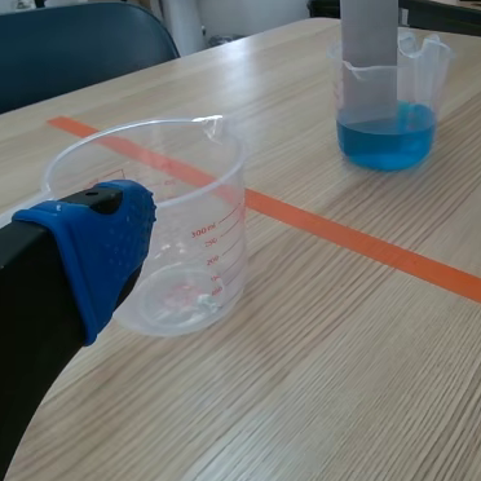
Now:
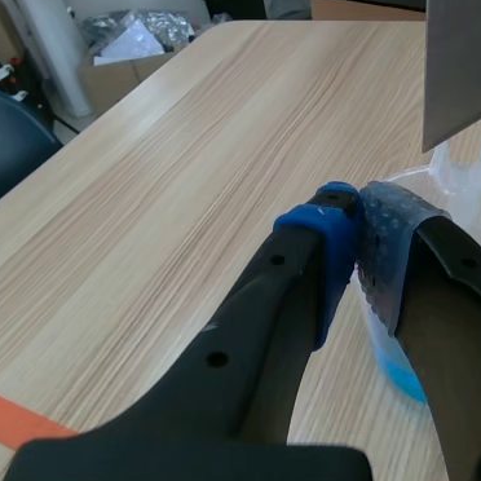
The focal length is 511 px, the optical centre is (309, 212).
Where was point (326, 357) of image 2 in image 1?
[310, 149]
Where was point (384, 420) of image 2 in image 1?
[330, 171]
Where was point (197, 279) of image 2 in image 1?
[247, 115]
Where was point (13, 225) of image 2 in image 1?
[141, 83]
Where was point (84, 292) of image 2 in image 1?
[177, 111]
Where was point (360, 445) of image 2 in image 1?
[312, 176]
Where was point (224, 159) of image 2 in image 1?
[286, 75]
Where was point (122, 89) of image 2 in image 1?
hidden
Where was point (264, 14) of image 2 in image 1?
hidden
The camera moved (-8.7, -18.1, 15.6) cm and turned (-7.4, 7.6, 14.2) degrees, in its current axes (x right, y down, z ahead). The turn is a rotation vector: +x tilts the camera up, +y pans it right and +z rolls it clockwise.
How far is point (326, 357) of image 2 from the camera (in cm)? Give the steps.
In image 1: (310, 149)
Lens distortion: small
Without the rotation = (310, 149) rotated by (7.4, -7.6, -14.2) degrees = (217, 90)
Parallax in y = 90 - 357 = -267 px
Pixels from centre = 90 - 212 = -122 px
Depth = (focal length * move down - pixels from centre * move ahead) / parallax = (511 * (-18.1) - (-122) * 15.6) / (-267) = (-9249.1 - (-1903.2)) / (-267) = -7345.9 / (-267) = 27.5 cm
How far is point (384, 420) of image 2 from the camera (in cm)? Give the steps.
In image 1: (330, 171)
Lens distortion: small
Without the rotation = (330, 171) rotated by (7.4, -7.6, -14.2) degrees = (243, 108)
Parallax in y = 108 - 420 = -312 px
Pixels from centre = 108 - 212 = -104 px
Depth = (focal length * move down - pixels from centre * move ahead) / parallax = (511 * (-18.1) - (-104) * 15.6) / (-312) = (-9249.1 - (-1622.4)) / (-312) = -7626.7 / (-312) = 24.4 cm
